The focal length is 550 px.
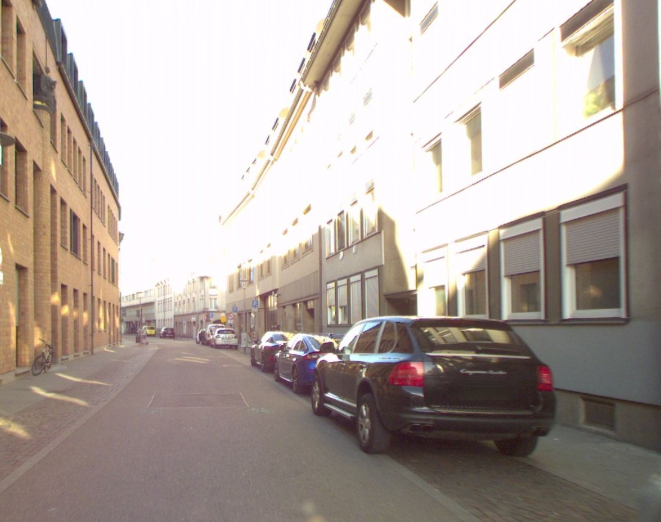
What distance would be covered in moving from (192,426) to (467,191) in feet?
24.1

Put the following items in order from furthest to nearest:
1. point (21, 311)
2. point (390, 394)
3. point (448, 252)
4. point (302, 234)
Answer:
point (302, 234), point (21, 311), point (448, 252), point (390, 394)

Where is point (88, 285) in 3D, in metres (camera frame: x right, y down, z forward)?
(-13.74, 1.24, 28.81)

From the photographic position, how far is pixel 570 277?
9278 mm

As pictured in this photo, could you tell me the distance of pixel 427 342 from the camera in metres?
6.15

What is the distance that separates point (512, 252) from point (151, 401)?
7.22 m

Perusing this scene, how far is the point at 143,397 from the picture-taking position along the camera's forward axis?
1107 cm

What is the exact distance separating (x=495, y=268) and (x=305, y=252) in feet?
54.2

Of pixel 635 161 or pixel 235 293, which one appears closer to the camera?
pixel 635 161

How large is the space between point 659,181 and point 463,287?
532cm

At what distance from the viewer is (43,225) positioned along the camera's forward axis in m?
18.4

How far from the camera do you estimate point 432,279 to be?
44.5ft

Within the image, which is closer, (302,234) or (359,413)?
(359,413)

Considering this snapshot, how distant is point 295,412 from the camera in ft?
31.3

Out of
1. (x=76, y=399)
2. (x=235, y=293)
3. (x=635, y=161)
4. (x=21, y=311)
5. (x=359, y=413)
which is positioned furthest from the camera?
(x=235, y=293)

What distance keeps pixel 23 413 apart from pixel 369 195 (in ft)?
41.4

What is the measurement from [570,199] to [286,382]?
833 centimetres

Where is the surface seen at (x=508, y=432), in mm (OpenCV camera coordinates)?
(1867, 1904, 6623)

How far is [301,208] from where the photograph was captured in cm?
2801

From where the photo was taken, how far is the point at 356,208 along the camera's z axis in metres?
20.0

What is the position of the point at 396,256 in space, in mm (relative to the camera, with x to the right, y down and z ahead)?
(1666, -56, 16743)

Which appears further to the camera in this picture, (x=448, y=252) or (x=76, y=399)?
(x=448, y=252)

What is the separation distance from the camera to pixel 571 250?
9206 millimetres
